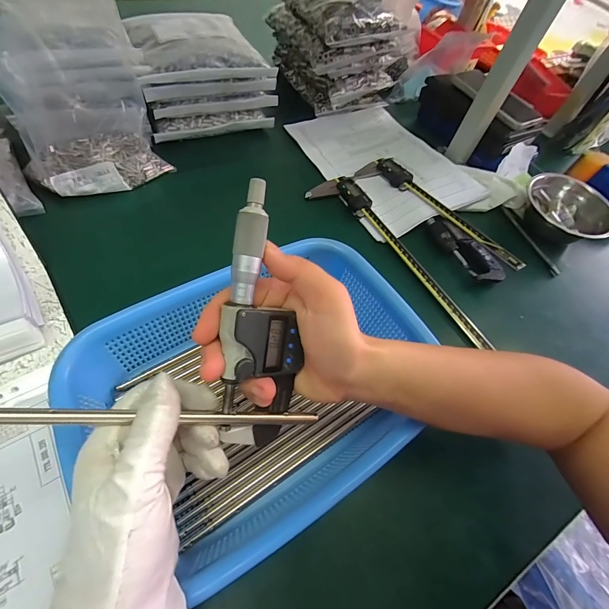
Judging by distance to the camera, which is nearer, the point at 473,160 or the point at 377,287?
the point at 377,287

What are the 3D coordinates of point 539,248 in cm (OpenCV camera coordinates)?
(33.9, -8.0, 46.2)

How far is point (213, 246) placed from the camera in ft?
1.803

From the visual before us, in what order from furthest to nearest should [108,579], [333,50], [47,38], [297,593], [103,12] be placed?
[333,50], [103,12], [47,38], [297,593], [108,579]

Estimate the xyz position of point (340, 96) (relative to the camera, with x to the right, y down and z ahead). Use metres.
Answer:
(0.063, -0.359, 0.554)

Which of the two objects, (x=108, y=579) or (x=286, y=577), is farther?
(x=286, y=577)

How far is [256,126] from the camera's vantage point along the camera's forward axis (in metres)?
0.533

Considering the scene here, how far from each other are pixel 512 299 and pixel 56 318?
1.928ft

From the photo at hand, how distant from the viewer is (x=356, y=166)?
521 millimetres

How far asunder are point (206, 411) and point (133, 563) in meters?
0.074

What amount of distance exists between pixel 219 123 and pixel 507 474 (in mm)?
595

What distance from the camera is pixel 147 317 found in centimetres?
28.5

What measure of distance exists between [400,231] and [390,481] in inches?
12.18

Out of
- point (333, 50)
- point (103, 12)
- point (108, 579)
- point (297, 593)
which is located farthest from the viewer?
point (333, 50)

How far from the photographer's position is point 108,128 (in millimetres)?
399

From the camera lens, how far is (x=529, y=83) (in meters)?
0.637

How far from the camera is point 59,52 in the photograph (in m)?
0.362

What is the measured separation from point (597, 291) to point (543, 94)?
42.6 centimetres

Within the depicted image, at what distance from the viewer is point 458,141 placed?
1.704ft

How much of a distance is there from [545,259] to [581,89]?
1.170 feet

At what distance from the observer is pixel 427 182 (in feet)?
1.623

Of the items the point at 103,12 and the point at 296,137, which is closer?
the point at 103,12

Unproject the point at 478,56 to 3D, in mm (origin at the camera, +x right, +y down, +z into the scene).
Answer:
(372, -532, 686)
